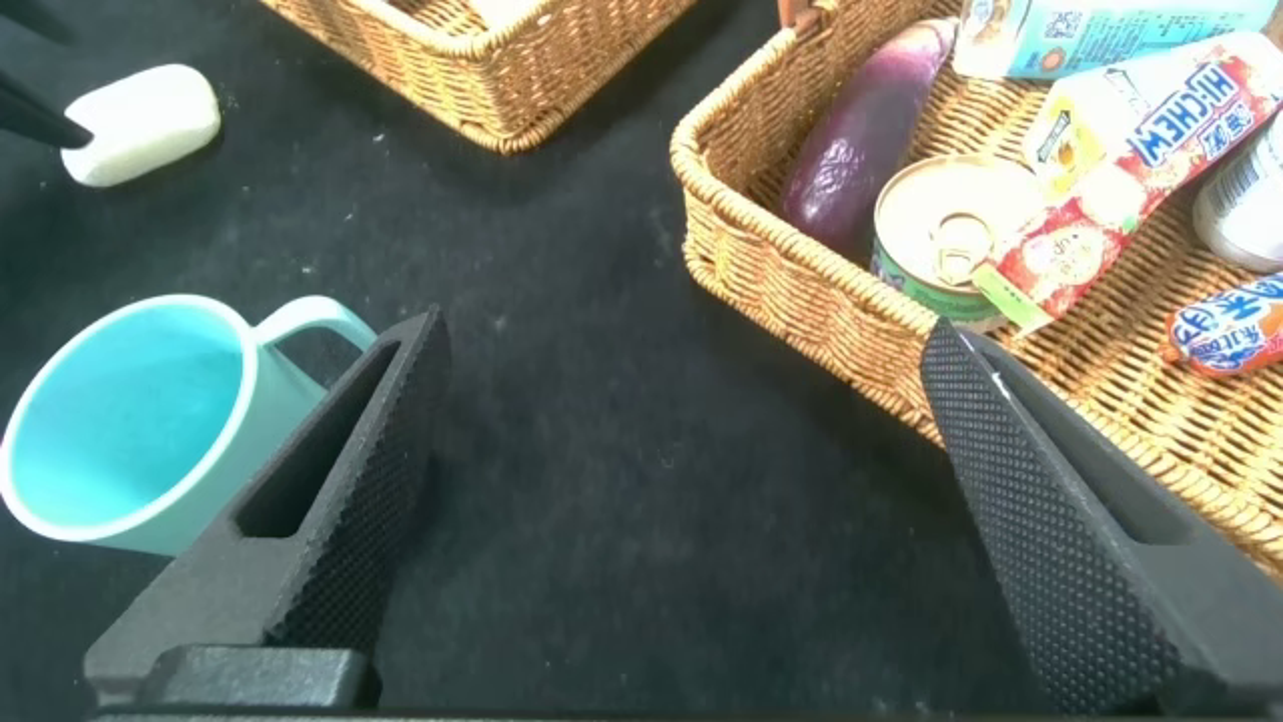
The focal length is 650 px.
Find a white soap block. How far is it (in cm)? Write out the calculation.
Position in the image: (149, 117)
Endpoints: (120, 80), (155, 167)
Span in the image = sqrt((155 - 120)^2 + (167 - 80)^2) = 94 px
Physical span: about 5.7 cm
Distance from the camera = focal length * physical span / span in the image = 650 * 5.7 / 94 = 39.4 cm
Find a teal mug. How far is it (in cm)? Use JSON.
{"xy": [163, 408], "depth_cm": 23.4}
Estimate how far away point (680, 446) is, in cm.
26.5
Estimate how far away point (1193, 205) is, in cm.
27.1
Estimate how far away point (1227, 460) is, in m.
0.230
